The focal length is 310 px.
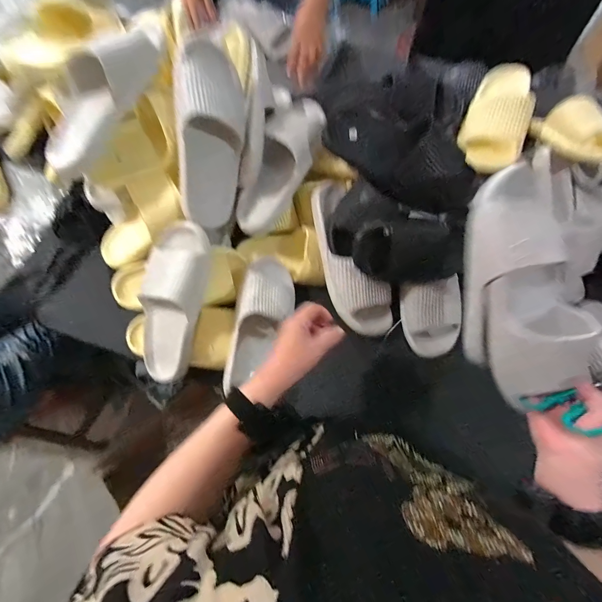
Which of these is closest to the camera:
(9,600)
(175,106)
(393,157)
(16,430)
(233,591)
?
(233,591)

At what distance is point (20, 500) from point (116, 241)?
4.409 feet

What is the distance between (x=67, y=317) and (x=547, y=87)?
1.870m

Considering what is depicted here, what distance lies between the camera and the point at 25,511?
1.206 metres

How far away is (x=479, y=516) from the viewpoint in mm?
229

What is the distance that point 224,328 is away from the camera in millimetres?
548

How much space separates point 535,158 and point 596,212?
0.174m

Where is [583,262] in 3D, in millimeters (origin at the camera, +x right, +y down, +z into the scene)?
(557, -77, 608)

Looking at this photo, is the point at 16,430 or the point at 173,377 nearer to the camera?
the point at 173,377

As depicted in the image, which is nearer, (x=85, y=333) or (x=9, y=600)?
(x=85, y=333)

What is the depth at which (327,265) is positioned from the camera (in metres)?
0.553

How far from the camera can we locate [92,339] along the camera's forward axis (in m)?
0.670

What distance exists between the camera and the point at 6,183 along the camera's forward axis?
691 mm

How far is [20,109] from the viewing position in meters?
0.614

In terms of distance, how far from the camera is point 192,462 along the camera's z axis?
1.124ft

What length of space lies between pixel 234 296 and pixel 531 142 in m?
0.645

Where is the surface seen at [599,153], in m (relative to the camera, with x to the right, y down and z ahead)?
(0.477, -0.236, 0.494)

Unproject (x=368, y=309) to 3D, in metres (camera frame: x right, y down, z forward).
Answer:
(0.122, 0.015, 0.556)

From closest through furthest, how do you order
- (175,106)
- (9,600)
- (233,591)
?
(233,591), (175,106), (9,600)

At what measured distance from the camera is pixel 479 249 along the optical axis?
0.421 metres

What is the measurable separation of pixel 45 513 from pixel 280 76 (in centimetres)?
175.3

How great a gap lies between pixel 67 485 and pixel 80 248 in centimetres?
114.4

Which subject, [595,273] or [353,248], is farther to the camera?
[595,273]
